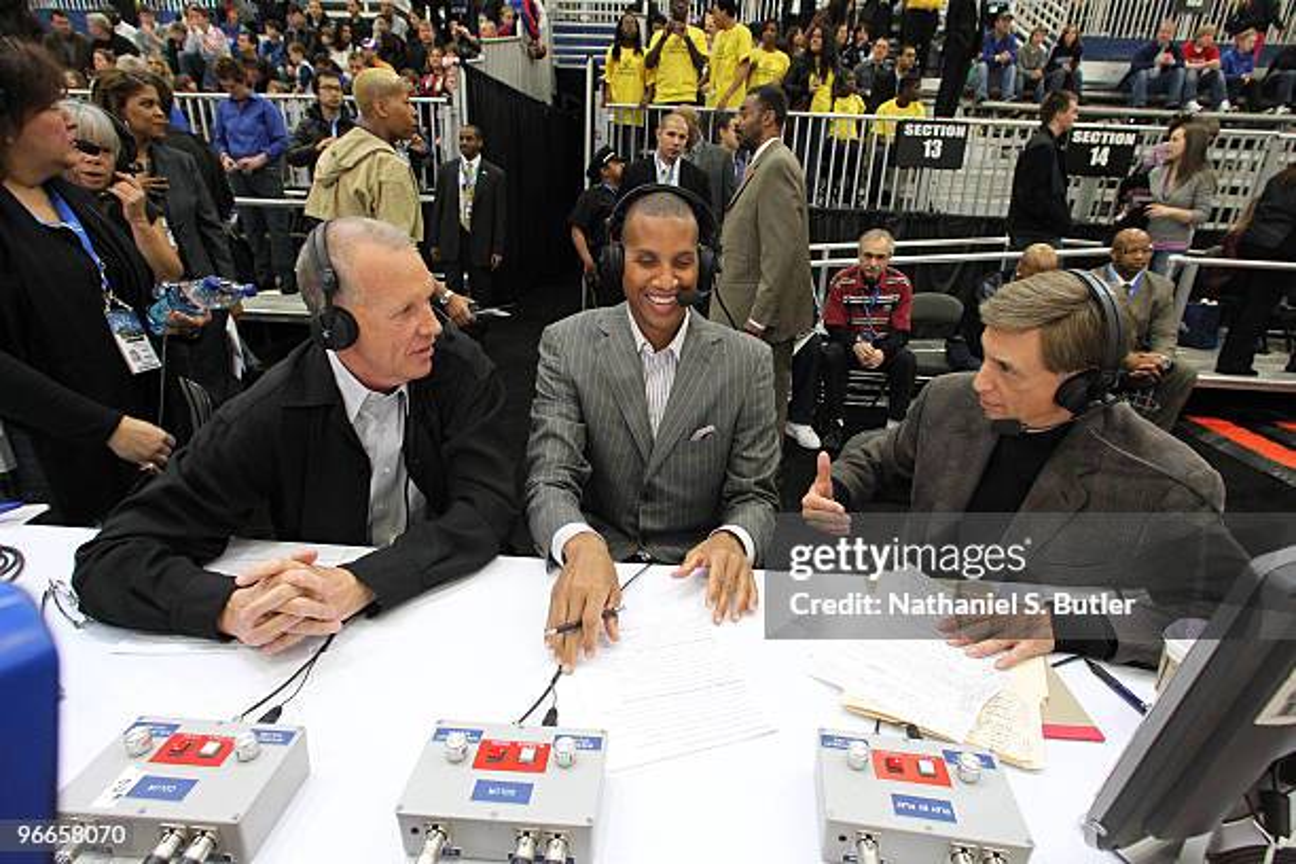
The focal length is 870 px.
**How far into the scene is the lanyard seen at (85, 244), counting from the camera?**
1.62m

**Which is closer to the camera if you compare the man wearing headset seen at (649, 430) and the water bottle?**
the man wearing headset

**Depth estimate for the broadcast headset seen at (702, 242), please.**
1.66m

**Camera-to-spot at (87, 327) range?**
1.62m

